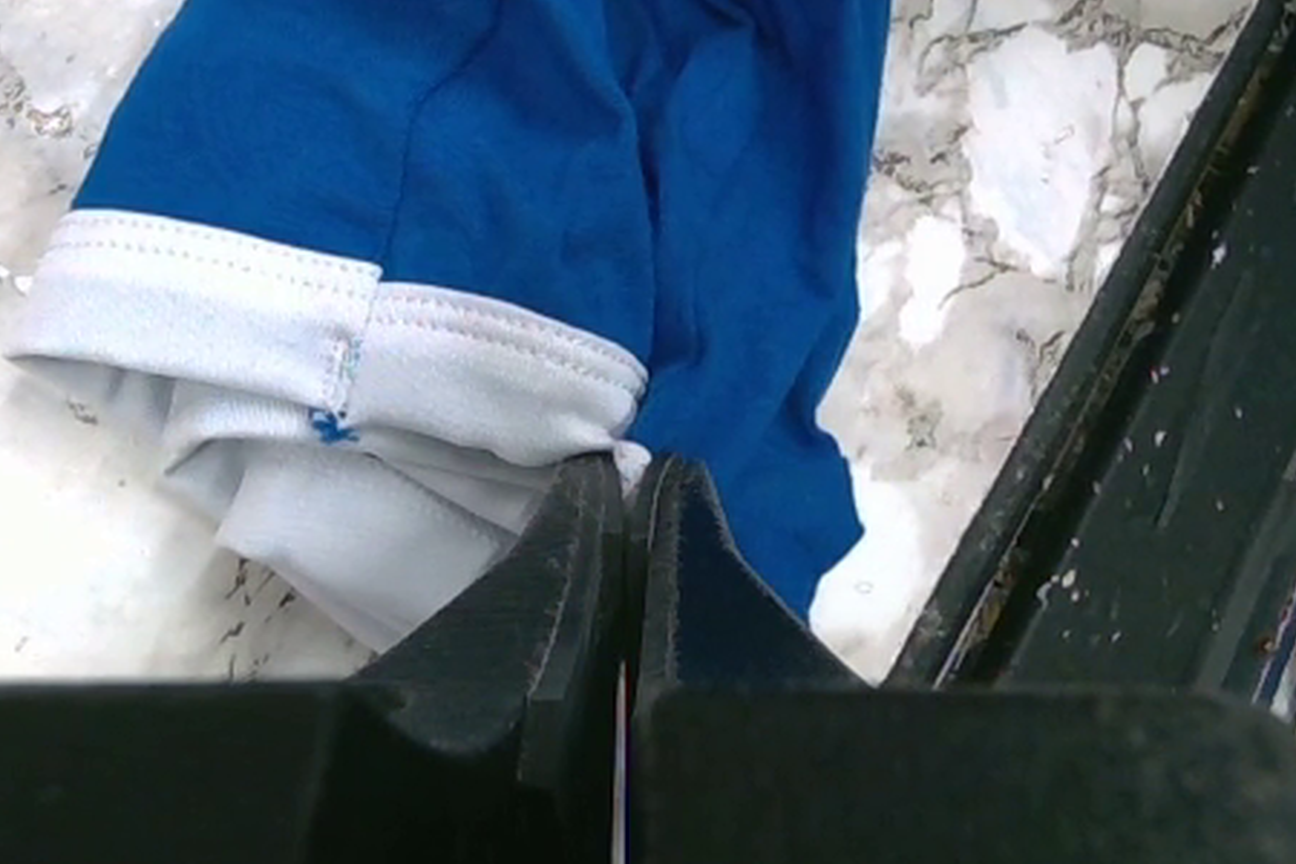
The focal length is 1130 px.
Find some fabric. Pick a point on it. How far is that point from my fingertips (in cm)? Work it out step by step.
Where the fingertips would meet: at (641, 488), depth ≈ 14.9 cm
Fabric: at (473, 188), depth ≈ 14.8 cm
Forward = object depth - fingertip depth = 14.8 - 14.9 = -0.1 cm
Right of the fingertips ≈ -2.2 cm
Down from the fingertips ≈ -3.9 cm
Distance = √(forward² + right² + down²) = √((-0.1)² + (-2.2)² + (-3.9)²) = 4.5 cm
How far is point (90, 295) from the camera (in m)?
0.14
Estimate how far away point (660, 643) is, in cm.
8.4
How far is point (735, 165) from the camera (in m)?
0.17
